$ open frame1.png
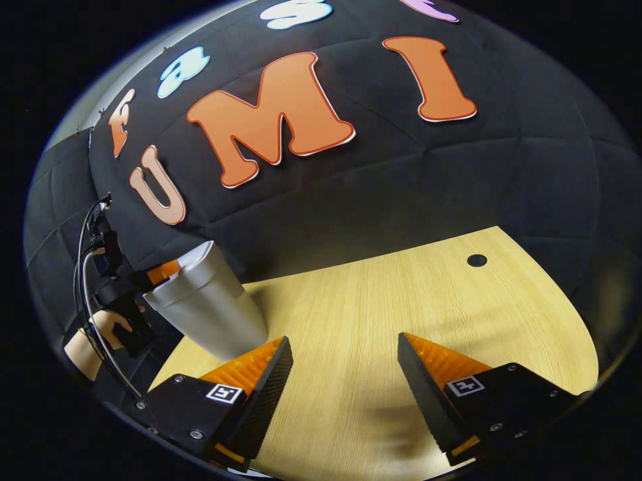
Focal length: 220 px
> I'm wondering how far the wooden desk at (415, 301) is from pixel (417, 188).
29.9 cm
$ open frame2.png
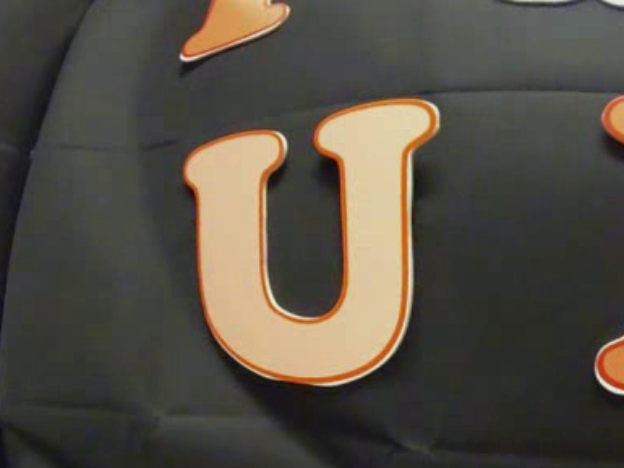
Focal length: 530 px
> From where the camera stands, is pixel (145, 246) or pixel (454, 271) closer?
Pixel (454, 271)
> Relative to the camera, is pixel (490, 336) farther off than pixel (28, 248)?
No
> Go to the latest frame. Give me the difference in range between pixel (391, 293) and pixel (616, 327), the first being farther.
11.5 cm
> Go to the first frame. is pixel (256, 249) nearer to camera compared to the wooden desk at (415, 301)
No
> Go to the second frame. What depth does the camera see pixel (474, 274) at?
45.7 cm
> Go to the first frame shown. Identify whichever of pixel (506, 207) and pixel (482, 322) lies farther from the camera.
Pixel (506, 207)
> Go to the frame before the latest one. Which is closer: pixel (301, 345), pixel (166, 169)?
Pixel (301, 345)
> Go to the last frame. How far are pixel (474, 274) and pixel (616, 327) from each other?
14.1 cm
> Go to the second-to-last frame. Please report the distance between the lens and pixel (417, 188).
46.6 cm
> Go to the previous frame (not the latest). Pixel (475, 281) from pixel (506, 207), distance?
28.5 cm
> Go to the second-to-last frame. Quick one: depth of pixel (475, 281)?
37.2 cm
